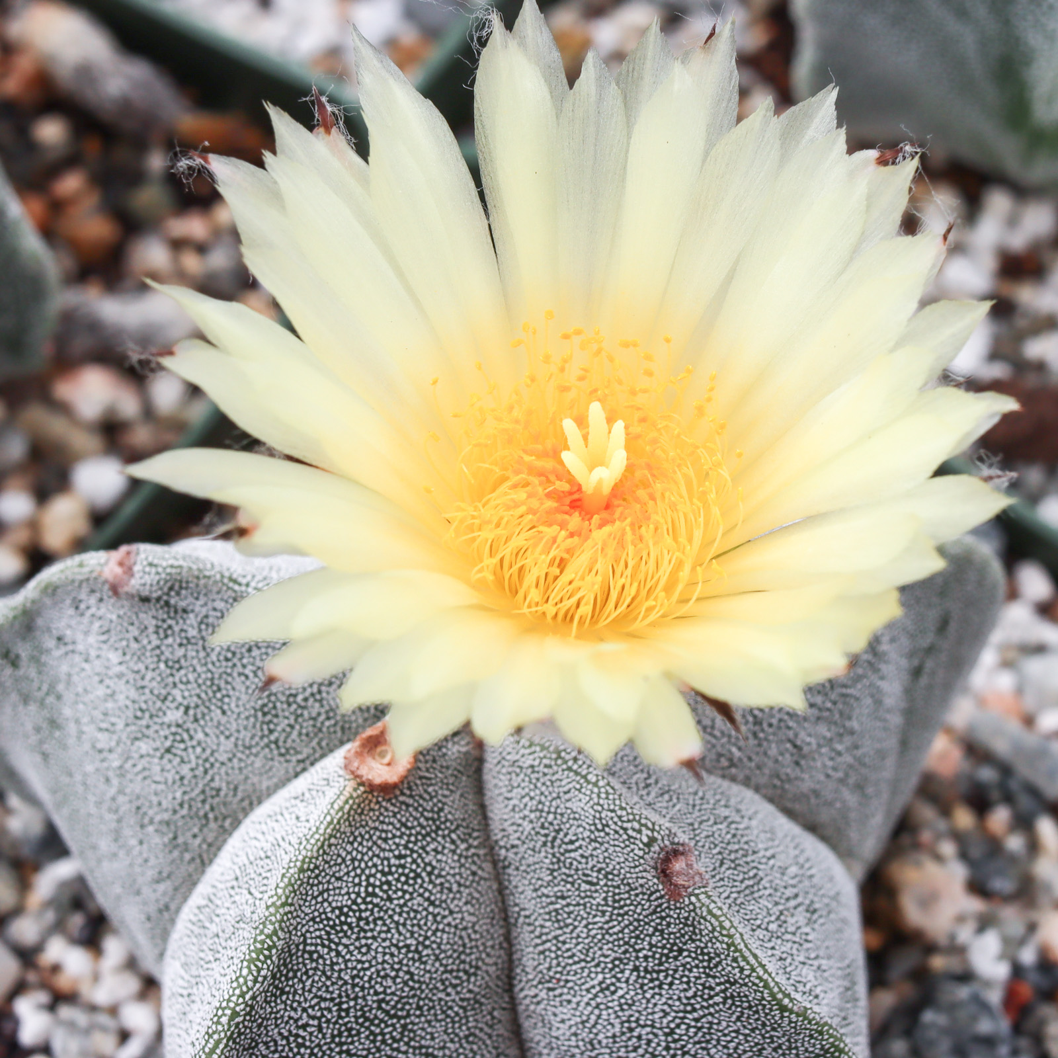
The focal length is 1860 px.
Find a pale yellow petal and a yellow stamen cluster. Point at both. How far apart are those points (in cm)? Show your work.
Pale yellow petal: pixel (432, 214), depth ≈ 12.2 cm
Yellow stamen cluster: pixel (590, 490), depth ≈ 12.7 cm
Difference across the image ≈ 2.1 cm
Depth difference = 12.7 - 12.2 = 0.5 cm
Distance = sqrt(difference across the image^2 + depth difference^2) = sqrt(2.1^2 + 0.5^2) = 2.2 cm
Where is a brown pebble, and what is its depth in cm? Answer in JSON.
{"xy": [926, 895], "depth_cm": 16.5}
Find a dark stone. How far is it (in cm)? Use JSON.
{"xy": [992, 865], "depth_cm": 16.9}
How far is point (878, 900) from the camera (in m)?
0.165
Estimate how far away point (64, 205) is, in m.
0.209
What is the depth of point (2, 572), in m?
0.184
